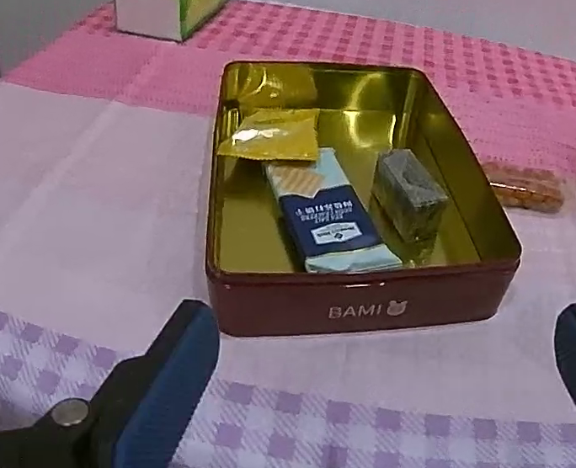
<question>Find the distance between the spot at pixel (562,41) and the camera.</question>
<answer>The camera is separated from the spot at pixel (562,41) by 60.2 cm.</answer>
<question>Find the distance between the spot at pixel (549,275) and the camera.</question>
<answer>The camera is separated from the spot at pixel (549,275) by 33.3 cm.</answer>
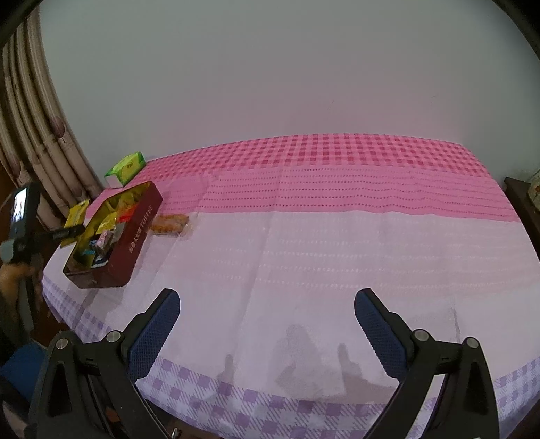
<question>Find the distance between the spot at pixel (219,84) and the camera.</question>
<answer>The camera is separated from the spot at pixel (219,84) by 47.1 cm.</answer>
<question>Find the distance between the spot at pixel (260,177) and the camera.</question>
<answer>The camera is separated from the spot at pixel (260,177) by 40.5 cm.</answer>
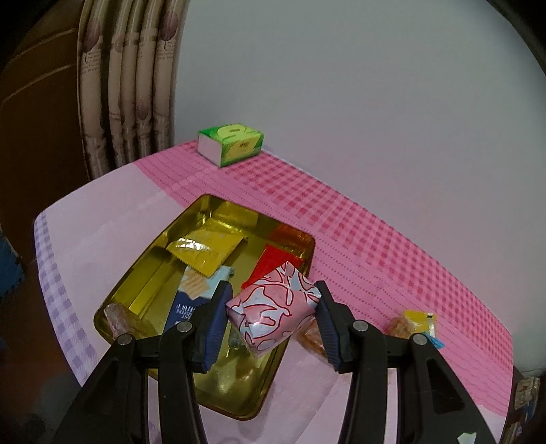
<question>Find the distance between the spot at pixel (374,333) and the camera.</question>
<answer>The camera is separated from the spot at pixel (374,333) by 7.2 cm.</answer>
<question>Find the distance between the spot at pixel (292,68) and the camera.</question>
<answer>The camera is separated from the spot at pixel (292,68) by 38.8 cm.</answer>
